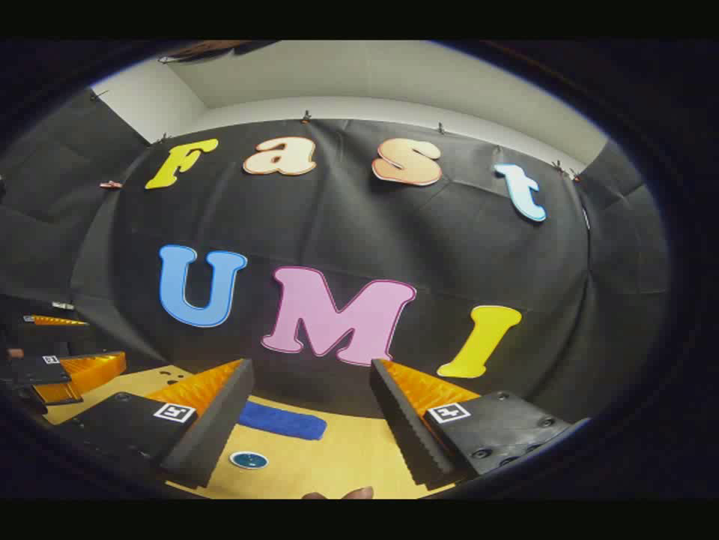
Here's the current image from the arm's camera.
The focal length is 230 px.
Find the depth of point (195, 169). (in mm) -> Point (195, 169) sits about 541 mm away.
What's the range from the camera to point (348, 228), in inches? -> Looks like 22.9 in.
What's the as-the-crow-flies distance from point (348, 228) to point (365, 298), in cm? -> Estimated: 20.7 cm.
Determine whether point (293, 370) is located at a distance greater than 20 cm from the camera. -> Yes.
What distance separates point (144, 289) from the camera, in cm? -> Point (144, 289) sits about 49.8 cm away.
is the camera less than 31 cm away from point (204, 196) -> No.
